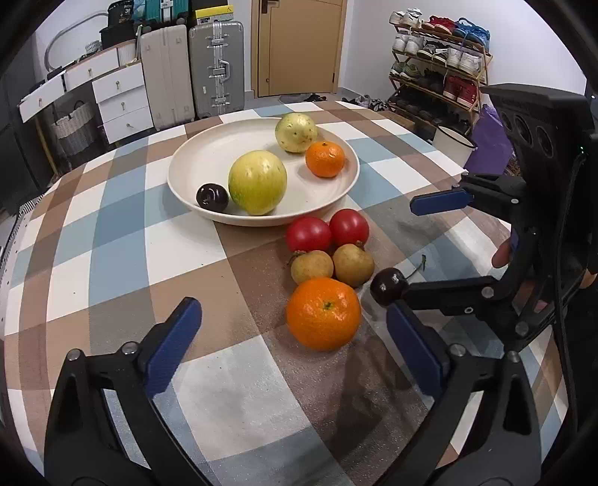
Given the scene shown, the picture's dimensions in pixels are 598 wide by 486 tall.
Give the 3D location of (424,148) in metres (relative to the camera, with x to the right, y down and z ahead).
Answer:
(0.271, -0.177, 0.393)

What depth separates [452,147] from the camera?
3.544ft

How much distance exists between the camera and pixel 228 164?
0.291 metres

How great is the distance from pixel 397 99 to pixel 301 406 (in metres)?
2.183

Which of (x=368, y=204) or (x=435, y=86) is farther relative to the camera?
(x=435, y=86)

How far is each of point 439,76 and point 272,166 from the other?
1.912 meters

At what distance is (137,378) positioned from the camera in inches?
1.96

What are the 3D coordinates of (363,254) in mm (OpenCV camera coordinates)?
(55, 15, 173)

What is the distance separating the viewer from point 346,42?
1928 mm

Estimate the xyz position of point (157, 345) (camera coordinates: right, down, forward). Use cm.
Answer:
(-5.1, 4.1, 6.8)

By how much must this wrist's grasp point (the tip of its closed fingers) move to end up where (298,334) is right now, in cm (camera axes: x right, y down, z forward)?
(0.3, 2.8, 0.5)

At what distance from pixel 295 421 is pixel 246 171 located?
19.8 cm

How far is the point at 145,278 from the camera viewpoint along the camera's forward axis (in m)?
0.179

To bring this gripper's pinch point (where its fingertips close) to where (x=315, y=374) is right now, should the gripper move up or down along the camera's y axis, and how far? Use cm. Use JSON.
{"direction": "down", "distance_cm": 6.2}

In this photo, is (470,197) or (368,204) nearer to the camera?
(470,197)

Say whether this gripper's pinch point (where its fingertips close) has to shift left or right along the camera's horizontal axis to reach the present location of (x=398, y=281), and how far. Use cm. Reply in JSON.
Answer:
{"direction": "right", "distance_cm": 7.7}

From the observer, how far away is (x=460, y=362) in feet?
0.180

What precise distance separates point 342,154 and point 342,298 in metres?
0.187

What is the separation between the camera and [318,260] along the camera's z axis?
0.558ft

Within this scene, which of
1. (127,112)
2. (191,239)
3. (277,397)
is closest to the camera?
(277,397)

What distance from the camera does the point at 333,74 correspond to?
7.352ft

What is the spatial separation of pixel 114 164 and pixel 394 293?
45.7 centimetres

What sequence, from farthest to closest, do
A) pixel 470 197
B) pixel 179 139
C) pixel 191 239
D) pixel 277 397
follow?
pixel 179 139
pixel 191 239
pixel 470 197
pixel 277 397

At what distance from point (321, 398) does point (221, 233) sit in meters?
0.171

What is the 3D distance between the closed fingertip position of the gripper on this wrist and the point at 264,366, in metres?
0.061

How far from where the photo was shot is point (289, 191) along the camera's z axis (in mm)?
262

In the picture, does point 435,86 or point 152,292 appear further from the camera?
point 435,86
